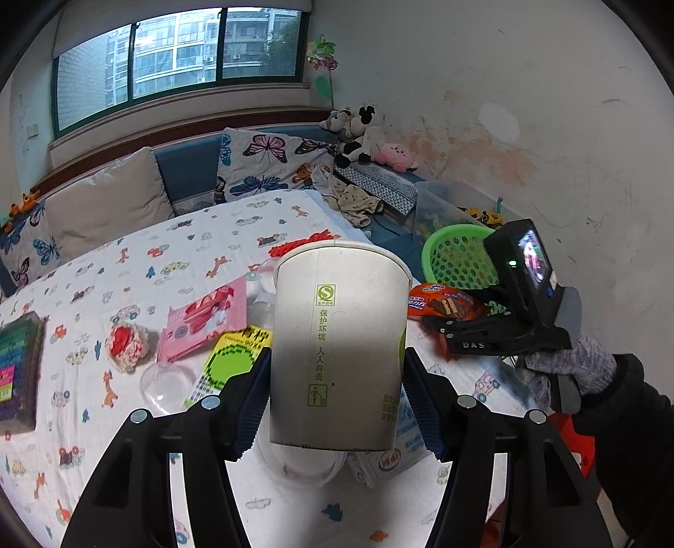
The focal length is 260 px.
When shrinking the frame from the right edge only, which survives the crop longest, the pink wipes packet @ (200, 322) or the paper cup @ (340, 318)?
the pink wipes packet
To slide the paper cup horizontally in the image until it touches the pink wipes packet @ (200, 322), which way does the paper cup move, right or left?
left
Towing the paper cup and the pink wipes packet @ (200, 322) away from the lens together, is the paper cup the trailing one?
yes
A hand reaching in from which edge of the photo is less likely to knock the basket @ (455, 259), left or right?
left
